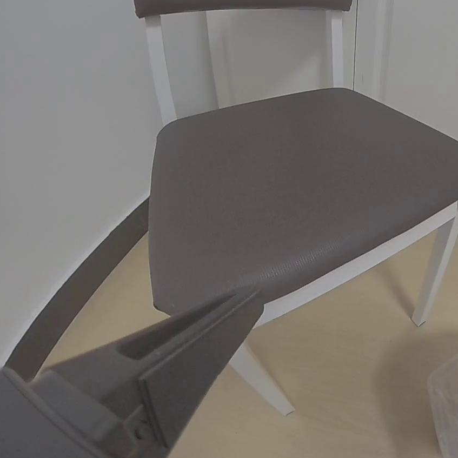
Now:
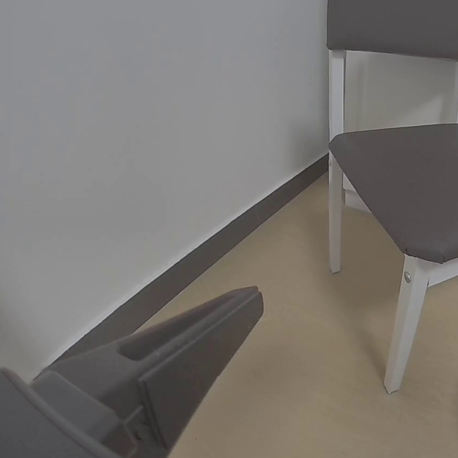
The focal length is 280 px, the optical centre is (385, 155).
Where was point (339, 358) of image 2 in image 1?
[229, 377]
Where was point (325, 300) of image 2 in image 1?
hidden
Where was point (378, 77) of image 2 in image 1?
[243, 40]
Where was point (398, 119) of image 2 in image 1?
[273, 88]
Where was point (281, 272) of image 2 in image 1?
hidden
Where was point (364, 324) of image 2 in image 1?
[255, 334]
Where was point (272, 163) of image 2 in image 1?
[148, 156]
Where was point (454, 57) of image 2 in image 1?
[318, 4]
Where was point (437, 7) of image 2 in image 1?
out of view
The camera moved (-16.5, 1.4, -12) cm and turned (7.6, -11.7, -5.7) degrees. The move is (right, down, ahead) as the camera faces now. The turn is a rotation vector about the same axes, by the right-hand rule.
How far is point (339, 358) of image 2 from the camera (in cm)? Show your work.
Same point in image 1: (229, 377)
Lens distortion: too large to triangulate
Estimated depth ~ 53.3 cm
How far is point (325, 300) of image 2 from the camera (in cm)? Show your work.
Same point in image 1: hidden, so can't triangulate
Estimated depth ~ 67.6 cm
